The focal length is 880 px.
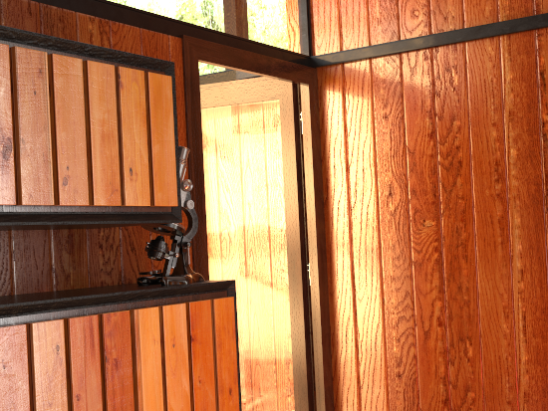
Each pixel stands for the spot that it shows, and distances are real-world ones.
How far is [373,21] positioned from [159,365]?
5.34 ft

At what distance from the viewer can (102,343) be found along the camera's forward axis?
6.19 feet

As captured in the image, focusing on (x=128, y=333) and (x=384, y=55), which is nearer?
(x=128, y=333)

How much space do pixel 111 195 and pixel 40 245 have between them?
341 millimetres

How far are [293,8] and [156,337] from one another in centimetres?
161

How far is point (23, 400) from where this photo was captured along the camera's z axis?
1.70 meters

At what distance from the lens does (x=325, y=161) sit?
10.6 feet

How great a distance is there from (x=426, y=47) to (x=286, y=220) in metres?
0.80

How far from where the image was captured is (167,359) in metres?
2.04

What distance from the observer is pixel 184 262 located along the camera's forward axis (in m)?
2.27

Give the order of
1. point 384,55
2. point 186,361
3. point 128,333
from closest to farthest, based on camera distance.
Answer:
point 128,333 → point 186,361 → point 384,55

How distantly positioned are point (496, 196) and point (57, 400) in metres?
1.65

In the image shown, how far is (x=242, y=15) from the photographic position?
9.69 ft

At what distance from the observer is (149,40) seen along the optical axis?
254cm

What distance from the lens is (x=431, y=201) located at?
300 cm

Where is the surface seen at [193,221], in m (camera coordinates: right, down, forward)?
(-0.21, 0.04, 2.31)

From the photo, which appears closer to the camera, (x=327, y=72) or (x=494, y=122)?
(x=494, y=122)

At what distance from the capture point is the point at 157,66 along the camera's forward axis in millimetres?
2119

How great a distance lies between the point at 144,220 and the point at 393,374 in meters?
1.38

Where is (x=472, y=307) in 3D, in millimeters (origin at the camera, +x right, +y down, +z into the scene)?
(660, 338, 2907)

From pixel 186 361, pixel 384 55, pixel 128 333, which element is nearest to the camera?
pixel 128 333

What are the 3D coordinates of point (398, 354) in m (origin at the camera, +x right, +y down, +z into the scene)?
(0.43, 0.52, 3.06)

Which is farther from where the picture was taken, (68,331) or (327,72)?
(327,72)
